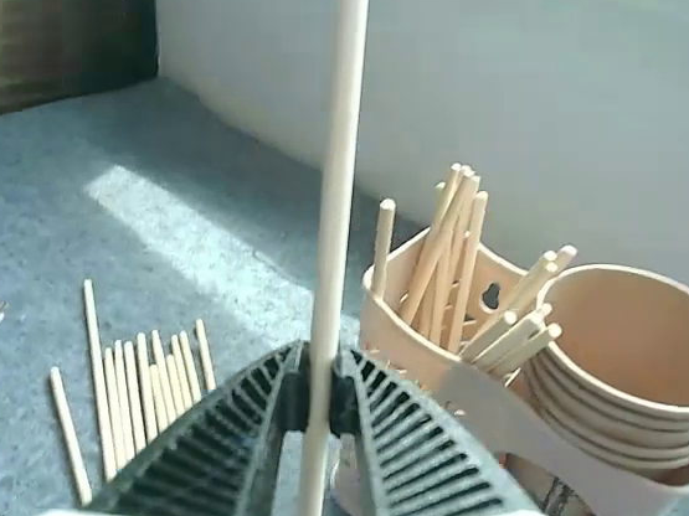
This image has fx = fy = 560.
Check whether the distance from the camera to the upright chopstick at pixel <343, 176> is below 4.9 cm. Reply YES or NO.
NO
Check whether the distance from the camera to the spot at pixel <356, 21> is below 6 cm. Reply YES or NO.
NO
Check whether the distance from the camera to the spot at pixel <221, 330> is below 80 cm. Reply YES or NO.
YES
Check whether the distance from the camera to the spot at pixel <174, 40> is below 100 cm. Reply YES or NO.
YES
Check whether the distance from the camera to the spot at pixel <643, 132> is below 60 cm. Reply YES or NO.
YES
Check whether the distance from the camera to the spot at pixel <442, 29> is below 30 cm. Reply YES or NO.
NO
